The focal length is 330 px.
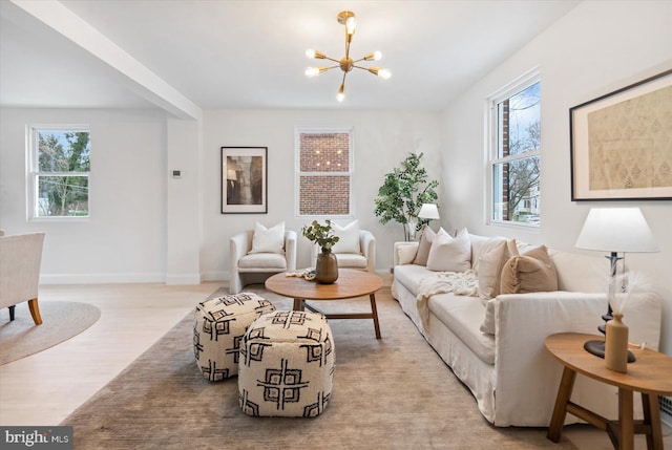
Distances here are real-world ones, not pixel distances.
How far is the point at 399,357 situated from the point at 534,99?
8.69 ft

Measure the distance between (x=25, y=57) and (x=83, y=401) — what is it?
11.4 ft

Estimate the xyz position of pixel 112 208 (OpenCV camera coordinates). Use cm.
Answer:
(-344, -26, 513)

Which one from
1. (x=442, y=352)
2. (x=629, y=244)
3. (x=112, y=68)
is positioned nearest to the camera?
(x=629, y=244)

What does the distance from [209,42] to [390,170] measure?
314cm

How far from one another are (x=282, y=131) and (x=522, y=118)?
3.33 meters

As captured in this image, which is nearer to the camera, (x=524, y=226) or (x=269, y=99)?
(x=524, y=226)

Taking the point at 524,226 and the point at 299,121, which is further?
the point at 299,121

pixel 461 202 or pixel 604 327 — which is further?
pixel 461 202

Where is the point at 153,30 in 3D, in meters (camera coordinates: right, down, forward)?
(-1.55, -1.65, 2.82)

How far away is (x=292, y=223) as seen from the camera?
529 cm

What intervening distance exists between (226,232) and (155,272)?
4.07 feet

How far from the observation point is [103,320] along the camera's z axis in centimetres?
341

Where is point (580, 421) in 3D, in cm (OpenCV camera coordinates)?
(130, 104, 177)

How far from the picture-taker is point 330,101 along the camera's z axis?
475 cm

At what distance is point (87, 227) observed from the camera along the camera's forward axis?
16.8 ft

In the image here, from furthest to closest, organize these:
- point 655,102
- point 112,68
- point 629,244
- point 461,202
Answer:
1. point 461,202
2. point 112,68
3. point 655,102
4. point 629,244

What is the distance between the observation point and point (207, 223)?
523 cm

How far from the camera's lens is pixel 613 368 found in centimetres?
135

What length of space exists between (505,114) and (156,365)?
410 centimetres

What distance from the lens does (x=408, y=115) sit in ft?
17.3

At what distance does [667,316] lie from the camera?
1.83 m

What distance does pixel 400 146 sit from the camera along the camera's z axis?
17.4ft
